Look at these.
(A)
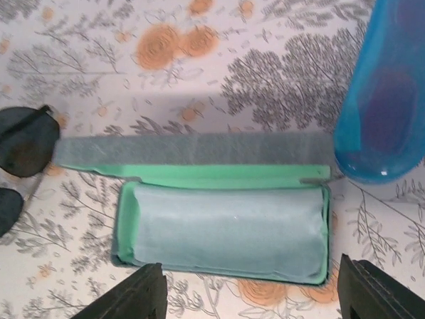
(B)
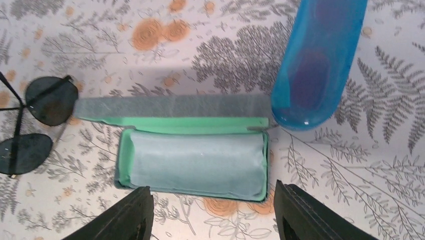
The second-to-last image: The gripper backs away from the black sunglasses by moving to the right.
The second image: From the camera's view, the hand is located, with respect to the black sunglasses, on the right.
